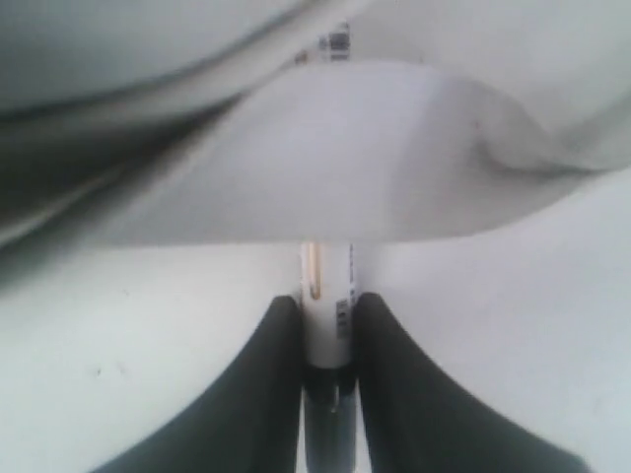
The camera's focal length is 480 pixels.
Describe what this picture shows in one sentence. Dark gripper fingers pinch a slim white marker-like object with a black end, while a folded sheet of white, cloth-like material partly covers it against a pale surface.
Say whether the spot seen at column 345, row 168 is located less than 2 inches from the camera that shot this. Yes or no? no
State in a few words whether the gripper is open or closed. Closed around an object
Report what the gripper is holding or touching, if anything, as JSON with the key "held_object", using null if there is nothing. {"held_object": "white marker-like object with a black end"}
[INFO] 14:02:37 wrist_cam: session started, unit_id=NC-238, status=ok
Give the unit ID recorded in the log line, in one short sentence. The unit ID is NC-238.
